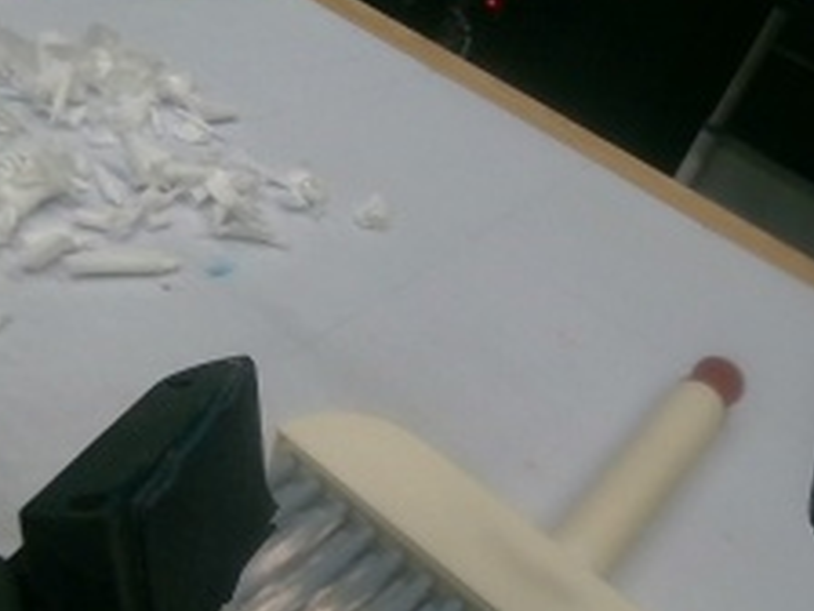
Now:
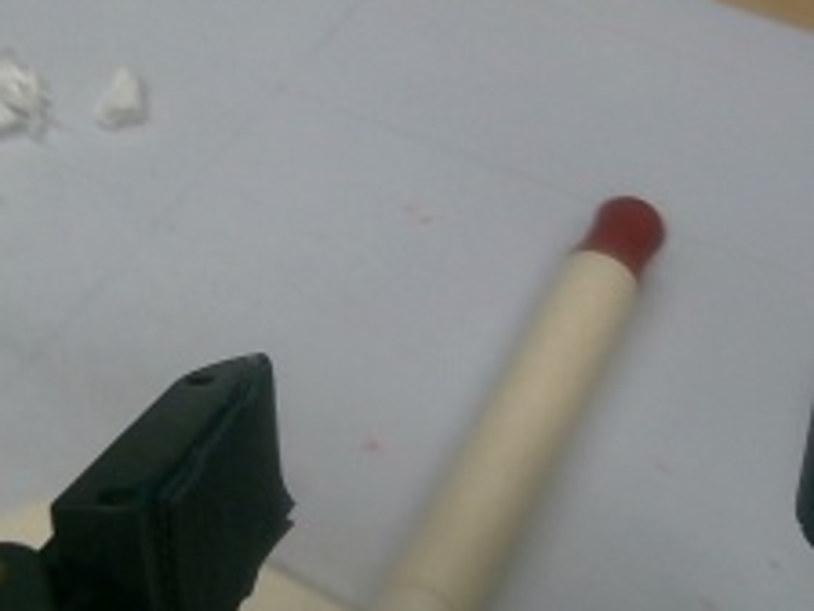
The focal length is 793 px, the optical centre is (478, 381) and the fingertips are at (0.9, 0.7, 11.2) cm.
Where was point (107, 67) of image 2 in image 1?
[365, 190]
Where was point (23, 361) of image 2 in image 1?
[300, 346]
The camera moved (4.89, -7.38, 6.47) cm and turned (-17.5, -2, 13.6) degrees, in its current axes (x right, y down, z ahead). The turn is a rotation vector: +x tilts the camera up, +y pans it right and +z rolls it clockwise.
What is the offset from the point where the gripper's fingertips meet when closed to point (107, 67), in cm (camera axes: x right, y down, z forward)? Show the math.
Match in image 1: (365, 190)
Lens distortion: small
Corrected for the turn = (365, 190) rotated by (17.5, 2, -13.6) degrees = (303, -57)
Parallax in x = 303 − 107 = 196 px
Pixels from centre = 303 − 478 = -175 px
Depth = (focal length × move right − pixels from centre × move ahead) ÷ parallax = (793 × 4.89 − (-175) × 6.47) ÷ 196 = (3877.77 − (-1132.25)) ÷ 196 = 5010.02 ÷ 196 = 25.6 cm
Right of the camera = (x − centre x) × depth ÷ focal length = (107 − 478) × 25.6 ÷ 793 = -12.0 cm
Down from the camera = (y − centre y) × depth ÷ focal length = (67 − 381) × 25.6 ÷ 793 = -10.1 cm
From the fingertips = (right, down, depth) − fingertips = (-12.0, -10.1, 25.6) − (0.9, 0.7, 11.2) = (-12.9, -10.8, 14.4) cm
Between the fingers? no
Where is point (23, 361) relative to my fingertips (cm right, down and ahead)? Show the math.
Match in image 1: (300, 346)
Lens distortion: small
Corrected for the turn = (300, 346) rotated by (17.5, 2, -13.6) degrees = (287, 139)
Parallax in x = 287 − 23 = 264 px
Pixels from centre = 287 − 478 = -191 px
Depth = (focal length × move right − pixels from centre × move ahead) ÷ parallax = (793 × 4.89 − (-191) × 6.47) ÷ 264 = (3877.77 − (-1235.77)) ÷ 264 = 5113.54 ÷ 264 = 19.4 cm
Right of the camera = (x − centre x) × depth ÷ focal length = (23 − 478) × 19.4 ÷ 793 = -11.1 cm
Down from the camera = (y − centre y) × depth ÷ focal length = (361 − 381) × 19.4 ÷ 793 = -0.5 cm
From the fingertips = (right, down, depth) − fingertips = (-11.1, -0.5, 19.4) − (0.9, 0.7, 11.2) = (-12.0, -1.2, 8.2) cm
Between the fingers? no
